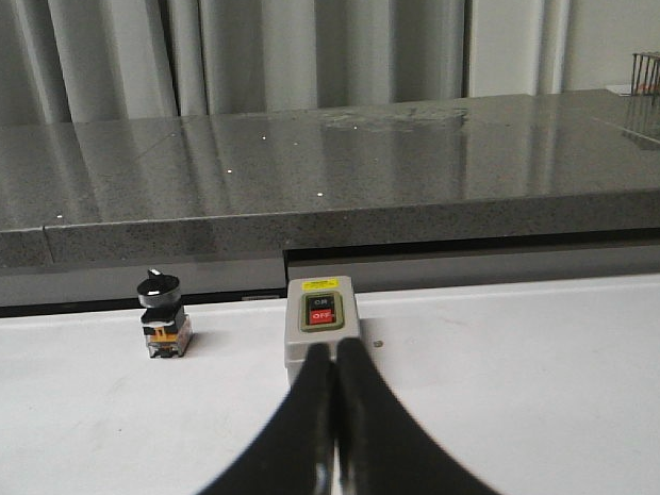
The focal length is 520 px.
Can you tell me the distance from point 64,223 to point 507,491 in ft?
1.462

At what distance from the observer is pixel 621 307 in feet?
1.605

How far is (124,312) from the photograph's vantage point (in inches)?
21.08

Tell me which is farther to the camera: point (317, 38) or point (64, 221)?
point (317, 38)

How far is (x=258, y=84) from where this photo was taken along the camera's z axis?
1.125m

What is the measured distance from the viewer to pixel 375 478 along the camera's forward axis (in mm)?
66

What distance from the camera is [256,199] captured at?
0.544 meters

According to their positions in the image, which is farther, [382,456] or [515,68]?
[515,68]

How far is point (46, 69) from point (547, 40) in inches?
39.59

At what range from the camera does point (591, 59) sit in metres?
1.063

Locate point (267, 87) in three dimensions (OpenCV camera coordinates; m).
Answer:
(-0.135, -0.345, 1.130)

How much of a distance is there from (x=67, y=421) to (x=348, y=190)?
0.328 m

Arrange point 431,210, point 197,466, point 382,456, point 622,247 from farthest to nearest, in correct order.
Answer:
point 622,247 > point 431,210 > point 197,466 > point 382,456

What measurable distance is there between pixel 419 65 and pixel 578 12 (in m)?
0.316

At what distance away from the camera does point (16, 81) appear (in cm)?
108.8

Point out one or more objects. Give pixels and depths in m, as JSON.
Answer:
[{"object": "grey switch box", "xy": [322, 319], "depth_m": 0.403}]

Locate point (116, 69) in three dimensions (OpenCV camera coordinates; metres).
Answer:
(-0.435, -0.362, 1.070)

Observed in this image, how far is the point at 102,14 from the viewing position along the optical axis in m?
1.030
